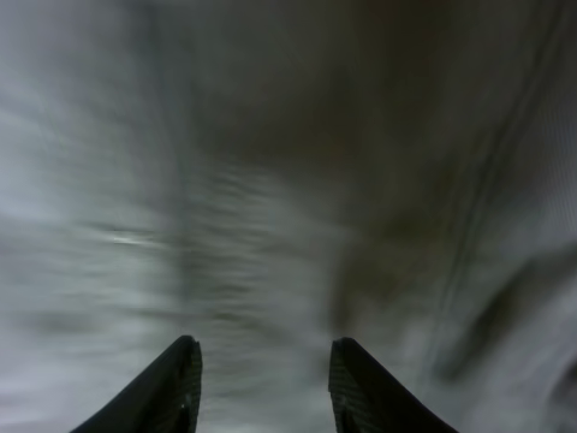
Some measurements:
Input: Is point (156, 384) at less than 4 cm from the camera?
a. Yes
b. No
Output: b.
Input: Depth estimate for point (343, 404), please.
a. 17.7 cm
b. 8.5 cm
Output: b.
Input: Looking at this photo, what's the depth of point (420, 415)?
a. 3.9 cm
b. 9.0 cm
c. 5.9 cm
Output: c.
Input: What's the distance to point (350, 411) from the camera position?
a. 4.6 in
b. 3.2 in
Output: b.
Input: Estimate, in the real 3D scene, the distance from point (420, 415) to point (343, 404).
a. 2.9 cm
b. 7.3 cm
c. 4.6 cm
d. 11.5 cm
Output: a.
